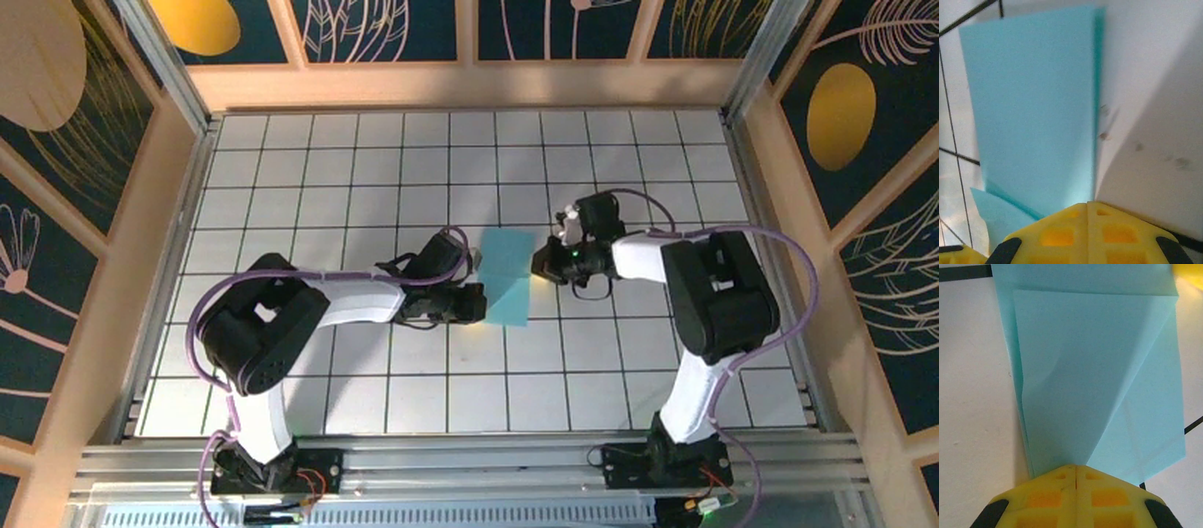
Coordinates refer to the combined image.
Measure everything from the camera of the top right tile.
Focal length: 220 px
the paper at 1032,110 distance from the point at 1165,135: 66 mm.
the paper at 1032,110 observed depth: 110 mm.
the point at 1027,46 distance to camera: 104 mm.
est. distance the point at 1095,101 to the point at 1057,223: 46 mm.
